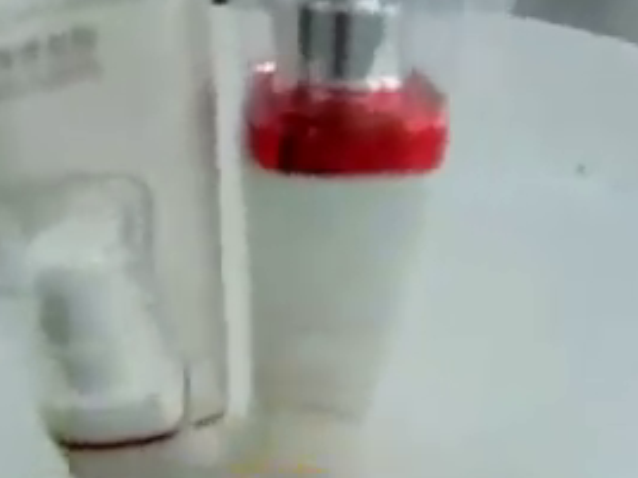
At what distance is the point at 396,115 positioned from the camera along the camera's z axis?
0.272ft

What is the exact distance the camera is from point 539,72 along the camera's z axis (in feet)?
1.774

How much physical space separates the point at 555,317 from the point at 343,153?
0.619 feet

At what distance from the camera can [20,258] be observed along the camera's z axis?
0.201 ft

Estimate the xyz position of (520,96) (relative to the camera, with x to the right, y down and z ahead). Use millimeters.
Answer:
(212, -140, 462)

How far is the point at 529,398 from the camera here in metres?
0.187

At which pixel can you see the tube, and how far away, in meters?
(63,70), 0.069 meters

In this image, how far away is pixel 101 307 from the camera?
0.067m

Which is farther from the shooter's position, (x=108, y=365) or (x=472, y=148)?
(x=472, y=148)

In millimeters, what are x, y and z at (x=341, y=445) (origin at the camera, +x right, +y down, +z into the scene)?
(11, 72, 167)

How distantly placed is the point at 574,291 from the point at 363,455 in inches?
5.95

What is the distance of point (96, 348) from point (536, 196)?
30.6 centimetres

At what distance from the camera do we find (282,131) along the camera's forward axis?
83 millimetres

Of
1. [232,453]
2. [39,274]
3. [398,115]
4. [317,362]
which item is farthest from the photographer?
[232,453]

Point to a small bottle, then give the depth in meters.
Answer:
[101, 365], 0.070 meters

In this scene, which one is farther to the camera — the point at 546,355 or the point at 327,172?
the point at 546,355

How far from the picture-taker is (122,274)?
0.069m

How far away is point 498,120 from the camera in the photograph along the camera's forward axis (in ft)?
1.327
